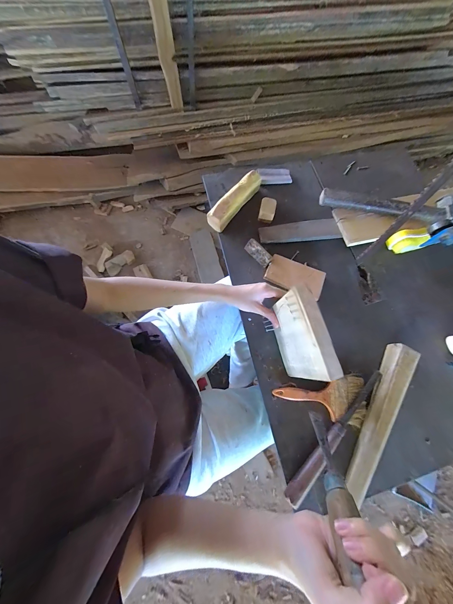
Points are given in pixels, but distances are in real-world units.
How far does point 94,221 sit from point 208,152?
2.660ft

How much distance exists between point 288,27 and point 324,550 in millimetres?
1745

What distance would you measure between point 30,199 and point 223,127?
1.17 metres

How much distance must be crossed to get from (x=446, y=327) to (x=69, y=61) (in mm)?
1822

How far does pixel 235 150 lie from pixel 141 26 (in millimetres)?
642

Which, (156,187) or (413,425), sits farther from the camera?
(156,187)

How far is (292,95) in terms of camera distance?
121.1 cm

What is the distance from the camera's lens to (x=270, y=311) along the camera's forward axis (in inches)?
18.43

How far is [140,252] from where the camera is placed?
1.41 metres

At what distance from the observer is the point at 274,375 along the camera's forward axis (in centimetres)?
48.9

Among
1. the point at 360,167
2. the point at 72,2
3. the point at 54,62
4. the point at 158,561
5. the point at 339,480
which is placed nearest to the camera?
the point at 339,480

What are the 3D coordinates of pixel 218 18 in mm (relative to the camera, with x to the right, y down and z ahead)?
(-30, -1331, 1038)

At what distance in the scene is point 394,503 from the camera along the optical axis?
1.12 m

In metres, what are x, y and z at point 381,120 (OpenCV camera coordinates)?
(0.937, -1.094, 1.299)

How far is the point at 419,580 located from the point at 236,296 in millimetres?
1618

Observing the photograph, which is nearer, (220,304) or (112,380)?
(112,380)

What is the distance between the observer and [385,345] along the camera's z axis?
50.8cm

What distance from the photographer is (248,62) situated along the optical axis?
1131 millimetres

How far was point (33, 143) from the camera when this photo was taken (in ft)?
4.62

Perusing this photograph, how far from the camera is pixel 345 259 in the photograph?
22.12 inches

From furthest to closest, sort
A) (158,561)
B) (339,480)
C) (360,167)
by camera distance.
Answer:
(360,167) > (158,561) > (339,480)

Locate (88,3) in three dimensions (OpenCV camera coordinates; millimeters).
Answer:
(-560, -1234, 942)

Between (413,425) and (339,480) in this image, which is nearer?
(339,480)
